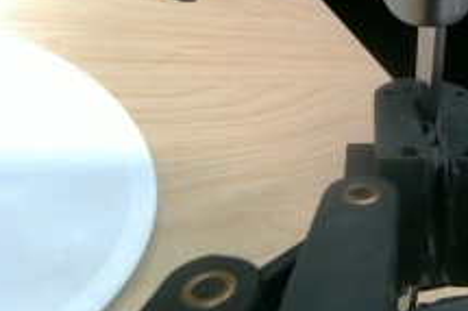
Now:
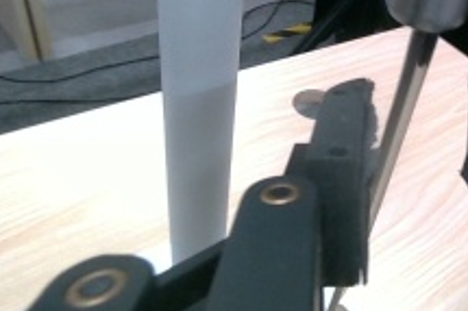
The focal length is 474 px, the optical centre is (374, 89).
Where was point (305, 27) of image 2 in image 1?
out of view
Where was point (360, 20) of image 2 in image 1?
hidden
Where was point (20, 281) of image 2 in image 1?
out of view
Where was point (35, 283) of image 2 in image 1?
out of view
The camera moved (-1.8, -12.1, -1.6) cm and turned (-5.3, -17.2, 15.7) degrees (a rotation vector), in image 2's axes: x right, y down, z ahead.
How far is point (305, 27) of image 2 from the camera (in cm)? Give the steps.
In image 1: out of view, so can't triangulate
Depth by eye ≈ 183.1 cm
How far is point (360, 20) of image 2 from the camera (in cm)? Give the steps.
In image 1: hidden, so can't triangulate
Depth by eye ≈ 158.8 cm
